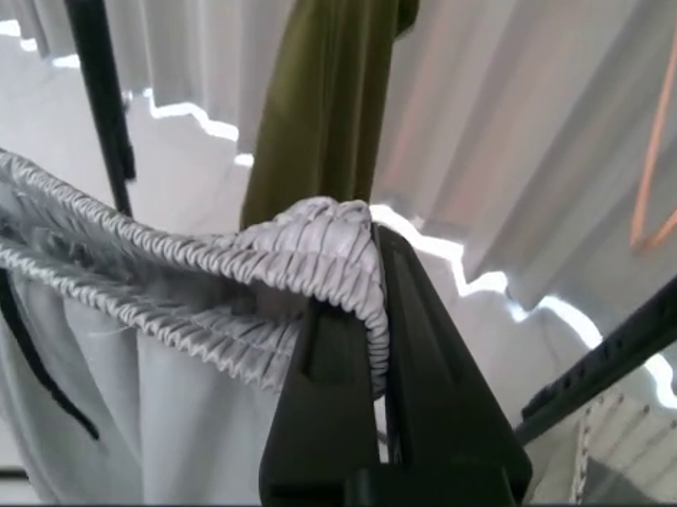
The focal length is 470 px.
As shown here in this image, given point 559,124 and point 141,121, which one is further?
point 141,121

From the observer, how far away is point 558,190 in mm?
1061

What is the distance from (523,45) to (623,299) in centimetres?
64.7

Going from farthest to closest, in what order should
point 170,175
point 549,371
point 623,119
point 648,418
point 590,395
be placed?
point 170,175 > point 549,371 > point 623,119 > point 648,418 > point 590,395

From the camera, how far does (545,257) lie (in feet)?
3.838

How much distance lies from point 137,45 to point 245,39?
1.491ft

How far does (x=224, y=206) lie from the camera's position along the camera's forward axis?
137.0 cm

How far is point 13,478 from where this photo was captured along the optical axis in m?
0.836

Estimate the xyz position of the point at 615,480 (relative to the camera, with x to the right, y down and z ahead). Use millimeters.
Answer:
(436, 357, 732)

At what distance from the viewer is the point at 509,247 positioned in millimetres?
1208

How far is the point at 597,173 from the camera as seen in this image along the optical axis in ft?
3.253

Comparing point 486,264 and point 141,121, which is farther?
point 141,121

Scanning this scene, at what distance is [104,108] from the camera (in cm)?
65.7

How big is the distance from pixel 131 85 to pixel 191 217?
627mm

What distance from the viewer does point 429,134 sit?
46.15 inches

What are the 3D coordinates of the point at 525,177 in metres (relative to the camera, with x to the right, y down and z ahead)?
(0.433, -0.178, 1.083)

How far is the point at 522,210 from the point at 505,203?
44 mm

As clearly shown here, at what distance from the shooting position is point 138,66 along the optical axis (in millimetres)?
1517

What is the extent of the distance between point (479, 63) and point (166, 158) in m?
0.976

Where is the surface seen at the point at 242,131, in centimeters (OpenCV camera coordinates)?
(-30.0, -38.3, 143.8)

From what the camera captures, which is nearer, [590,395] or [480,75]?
[590,395]

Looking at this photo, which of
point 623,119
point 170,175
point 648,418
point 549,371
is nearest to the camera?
point 648,418

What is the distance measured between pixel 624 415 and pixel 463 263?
2.197ft
